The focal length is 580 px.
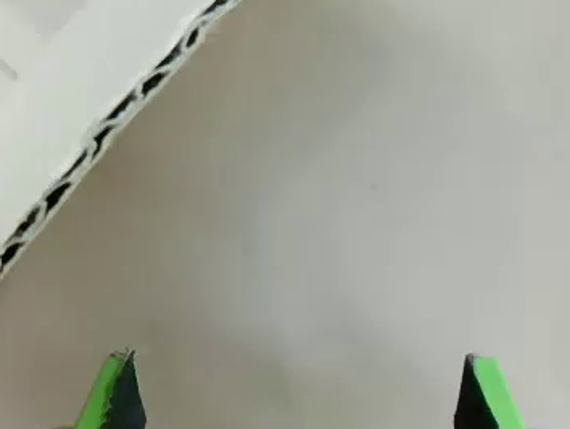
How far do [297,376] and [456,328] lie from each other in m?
0.078

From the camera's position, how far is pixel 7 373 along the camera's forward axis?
0.763 feet

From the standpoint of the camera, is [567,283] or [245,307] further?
[567,283]

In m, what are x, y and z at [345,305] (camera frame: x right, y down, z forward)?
(0.027, 0.040, 0.257)

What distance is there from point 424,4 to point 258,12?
0.087 meters

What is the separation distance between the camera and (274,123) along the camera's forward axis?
264mm

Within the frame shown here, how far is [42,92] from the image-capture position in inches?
5.68

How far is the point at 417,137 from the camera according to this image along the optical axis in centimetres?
27.3

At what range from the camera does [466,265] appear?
0.875 feet

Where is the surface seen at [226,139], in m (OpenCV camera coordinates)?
(-0.026, -0.034, 0.260)

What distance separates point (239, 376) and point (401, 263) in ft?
0.291

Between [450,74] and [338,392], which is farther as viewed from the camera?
[450,74]

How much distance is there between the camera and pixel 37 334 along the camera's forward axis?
0.777 ft

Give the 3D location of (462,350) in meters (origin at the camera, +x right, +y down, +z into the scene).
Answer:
(0.083, 0.064, 0.261)

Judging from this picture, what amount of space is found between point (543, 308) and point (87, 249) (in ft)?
0.715

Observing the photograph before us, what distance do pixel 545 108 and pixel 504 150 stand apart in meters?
0.037

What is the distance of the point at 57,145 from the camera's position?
0.140 meters

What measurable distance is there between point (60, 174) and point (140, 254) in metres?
0.113

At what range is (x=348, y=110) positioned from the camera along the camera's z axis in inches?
10.63

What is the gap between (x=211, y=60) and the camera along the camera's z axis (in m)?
0.265
